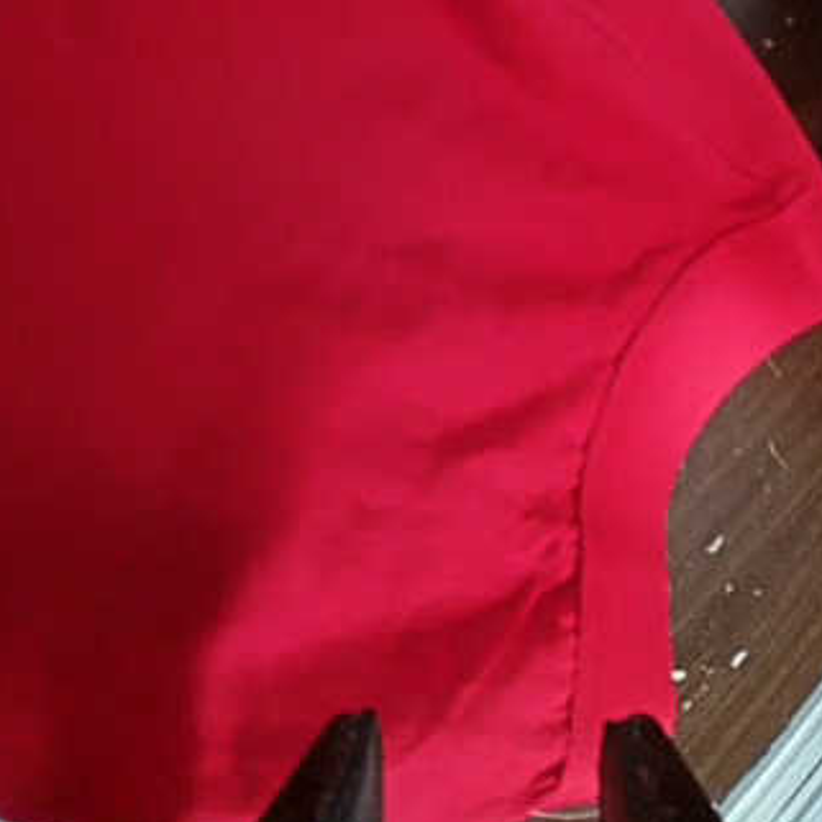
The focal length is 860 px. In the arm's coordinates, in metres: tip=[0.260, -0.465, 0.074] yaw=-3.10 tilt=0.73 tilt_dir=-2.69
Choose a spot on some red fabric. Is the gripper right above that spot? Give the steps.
Red fabric: pixel (234, 218)
Where the gripper would land: (309, 599)
Gap right in the picture ≈ -0.006 m
Gap up in the picture ≈ 0.060 m
Picture right, in the arm's axes = (cos(yaw), sin(yaw)) = (cos(-3.10), sin(-3.10)) = (-0.999, -0.042)
Picture up, in the arm's axes = (-sin(yaw), cos(yaw)) = (0.042, -0.999)
Move = gap right * picture right + gap up * picture up = -0.006 * (-0.999, -0.042) + 0.060 * (0.042, -0.999) = (0.009, -0.060) m
Target = tip + move = (0.260, -0.465) + (0.009, -0.060) = (0.269, -0.525) m
Distance to move = sqrt(0.009^2 + (-0.060)^2) = 0.061 m
Lined up (within 0.02 m)? 0.061 >= 0.02, so no
